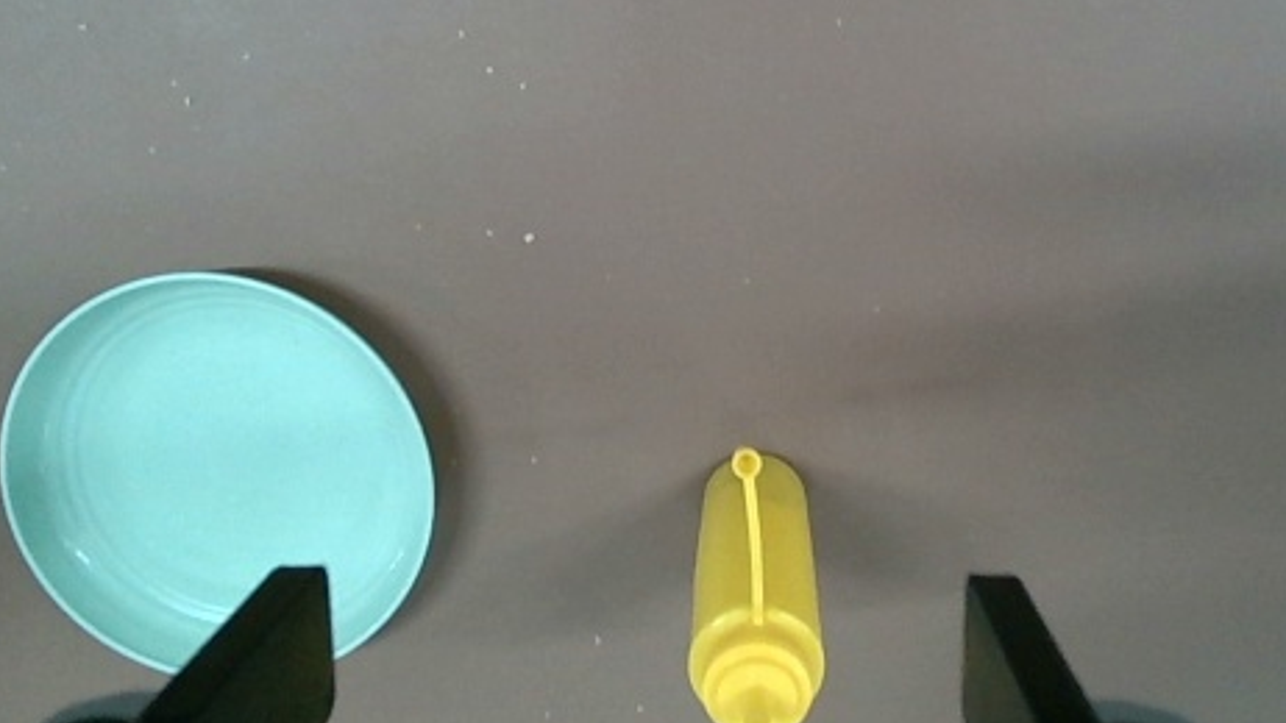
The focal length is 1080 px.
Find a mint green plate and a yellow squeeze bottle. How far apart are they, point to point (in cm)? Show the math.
Mint green plate: at (201, 437), depth ≈ 50.4 cm
Yellow squeeze bottle: at (758, 624), depth ≈ 38.1 cm
Gap across the image ≈ 26.2 cm
Depth gap = 50.4 - 38.1 = 12.3 cm
Straight-line distance = sqrt(gap across the image^2 + depth gap^2) = sqrt(26.2^2 + 12.3^2) = 28.9 cm
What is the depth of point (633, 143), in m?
0.483
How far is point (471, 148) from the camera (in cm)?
48.4
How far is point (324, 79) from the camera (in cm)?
48.0
